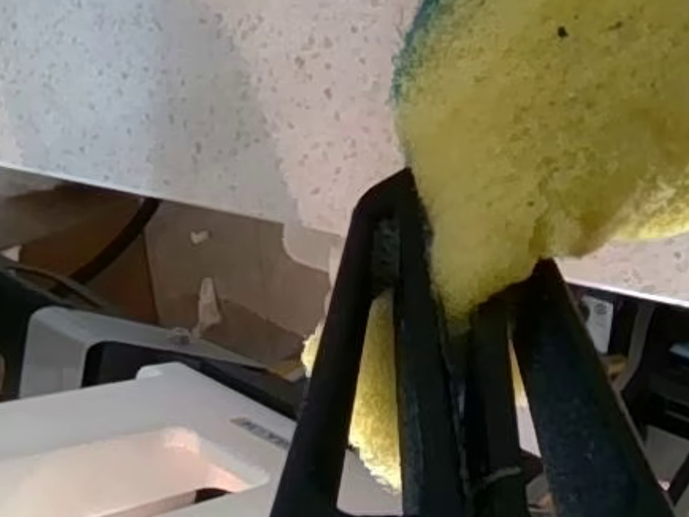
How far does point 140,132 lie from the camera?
446 millimetres

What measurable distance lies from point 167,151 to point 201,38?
0.06 metres

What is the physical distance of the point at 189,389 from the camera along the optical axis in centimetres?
50.6

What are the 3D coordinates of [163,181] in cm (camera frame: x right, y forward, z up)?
(-7.9, 44.8, 3.4)

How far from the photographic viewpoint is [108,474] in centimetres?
43.8

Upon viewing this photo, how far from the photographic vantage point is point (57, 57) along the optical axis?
0.47m

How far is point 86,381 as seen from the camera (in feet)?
1.83

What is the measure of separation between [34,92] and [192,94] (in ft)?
0.38

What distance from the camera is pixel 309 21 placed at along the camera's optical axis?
36.0cm

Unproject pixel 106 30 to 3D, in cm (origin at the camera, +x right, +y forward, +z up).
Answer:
(-10.2, 43.8, 9.7)

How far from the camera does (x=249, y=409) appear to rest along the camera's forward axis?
0.50 metres

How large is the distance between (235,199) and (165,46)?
0.07 metres

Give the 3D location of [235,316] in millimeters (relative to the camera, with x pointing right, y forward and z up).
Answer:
(-213, 1996, -111)

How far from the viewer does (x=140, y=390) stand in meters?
0.49

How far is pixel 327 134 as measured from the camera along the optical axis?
37.2 centimetres
